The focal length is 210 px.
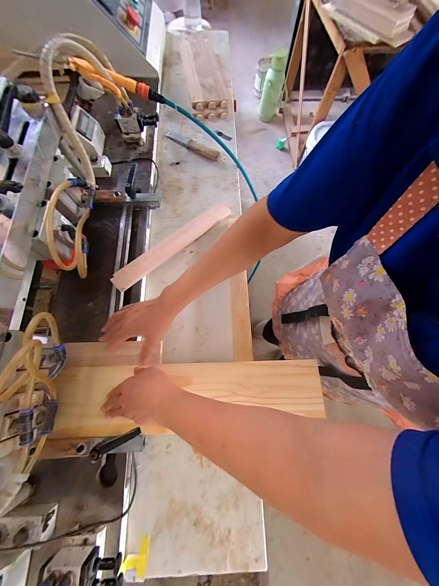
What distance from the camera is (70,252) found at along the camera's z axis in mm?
416

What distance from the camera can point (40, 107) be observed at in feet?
1.22

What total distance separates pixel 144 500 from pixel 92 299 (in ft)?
1.31

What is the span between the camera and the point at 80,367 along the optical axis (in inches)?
16.01

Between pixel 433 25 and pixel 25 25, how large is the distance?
1.11 metres

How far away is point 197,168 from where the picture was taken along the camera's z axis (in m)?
0.61

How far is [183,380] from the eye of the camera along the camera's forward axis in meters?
0.40

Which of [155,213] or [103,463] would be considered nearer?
[103,463]

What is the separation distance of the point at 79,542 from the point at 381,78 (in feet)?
2.28

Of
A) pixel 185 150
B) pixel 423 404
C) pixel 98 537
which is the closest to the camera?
pixel 423 404

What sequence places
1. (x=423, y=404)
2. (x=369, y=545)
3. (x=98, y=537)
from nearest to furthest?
(x=369, y=545)
(x=423, y=404)
(x=98, y=537)

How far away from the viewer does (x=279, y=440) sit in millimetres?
193

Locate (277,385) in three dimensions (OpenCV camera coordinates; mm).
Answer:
(113, 182, 408)

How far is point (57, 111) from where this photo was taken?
1.288 feet

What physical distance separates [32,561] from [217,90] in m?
1.21

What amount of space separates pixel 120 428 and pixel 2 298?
1.251ft

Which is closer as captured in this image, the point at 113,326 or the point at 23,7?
the point at 113,326

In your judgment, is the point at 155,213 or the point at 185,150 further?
the point at 185,150

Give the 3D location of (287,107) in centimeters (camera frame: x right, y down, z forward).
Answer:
(66.4, -179.8, 201.5)

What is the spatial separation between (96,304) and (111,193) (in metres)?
0.28

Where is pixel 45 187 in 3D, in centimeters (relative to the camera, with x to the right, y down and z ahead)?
(-30.9, -18.7, 36.9)

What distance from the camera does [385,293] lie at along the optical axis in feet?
0.65

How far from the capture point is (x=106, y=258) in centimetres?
50.2
